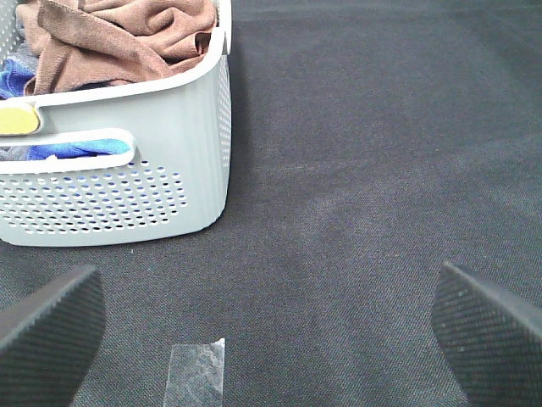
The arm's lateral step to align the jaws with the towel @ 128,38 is 14.3 cm left.
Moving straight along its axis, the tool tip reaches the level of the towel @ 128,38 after 36.7 cm.
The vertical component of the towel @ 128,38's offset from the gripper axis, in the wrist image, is 5.9 cm up.
